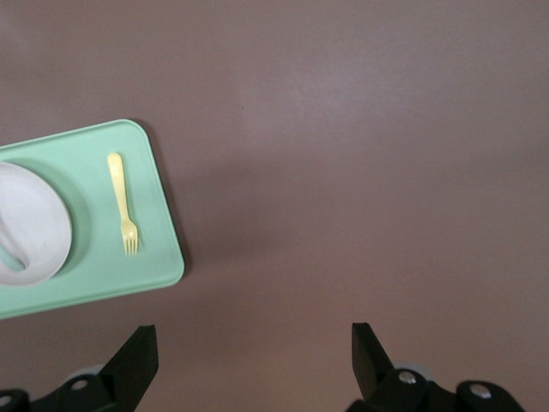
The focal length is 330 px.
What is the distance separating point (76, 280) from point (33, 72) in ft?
1.053

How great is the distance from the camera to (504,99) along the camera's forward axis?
1.554ft

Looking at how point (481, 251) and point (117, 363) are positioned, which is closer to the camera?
point (117, 363)

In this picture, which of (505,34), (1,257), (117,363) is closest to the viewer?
(117,363)

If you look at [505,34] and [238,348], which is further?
[238,348]

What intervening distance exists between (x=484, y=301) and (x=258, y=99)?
0.488 metres

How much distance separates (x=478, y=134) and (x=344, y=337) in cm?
38.5

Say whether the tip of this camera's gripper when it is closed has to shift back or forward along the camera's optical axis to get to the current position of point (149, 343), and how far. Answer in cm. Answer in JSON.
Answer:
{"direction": "back", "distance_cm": 2.4}

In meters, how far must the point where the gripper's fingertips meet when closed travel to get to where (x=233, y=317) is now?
0.417

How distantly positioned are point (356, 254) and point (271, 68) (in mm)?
310

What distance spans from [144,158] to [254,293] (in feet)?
0.896

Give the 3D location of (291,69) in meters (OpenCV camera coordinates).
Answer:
(0.021, -0.194, 0.468)

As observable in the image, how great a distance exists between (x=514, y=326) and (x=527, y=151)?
293mm

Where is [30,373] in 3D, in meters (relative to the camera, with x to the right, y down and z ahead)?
(-0.438, 0.296, 0.586)

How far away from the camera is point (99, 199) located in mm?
510

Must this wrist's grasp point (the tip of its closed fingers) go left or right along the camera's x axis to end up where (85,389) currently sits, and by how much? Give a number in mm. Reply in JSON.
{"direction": "left", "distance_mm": 48}

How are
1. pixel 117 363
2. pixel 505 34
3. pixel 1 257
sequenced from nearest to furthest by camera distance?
pixel 117 363
pixel 505 34
pixel 1 257

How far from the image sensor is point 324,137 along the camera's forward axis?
48.9 centimetres

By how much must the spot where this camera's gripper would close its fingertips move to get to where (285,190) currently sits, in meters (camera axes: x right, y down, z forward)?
(0.024, -0.086, 0.344)

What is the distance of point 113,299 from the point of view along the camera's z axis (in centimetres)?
55.2

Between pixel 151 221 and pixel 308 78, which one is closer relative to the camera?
pixel 308 78

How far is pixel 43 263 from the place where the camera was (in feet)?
1.743

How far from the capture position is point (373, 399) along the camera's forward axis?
0.090m

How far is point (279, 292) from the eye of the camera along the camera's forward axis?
0.546 meters

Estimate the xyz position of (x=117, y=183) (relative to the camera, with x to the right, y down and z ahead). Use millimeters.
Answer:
(-240, -37, 501)

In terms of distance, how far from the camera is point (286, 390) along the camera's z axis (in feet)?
1.931

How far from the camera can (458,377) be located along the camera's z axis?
22.80 inches
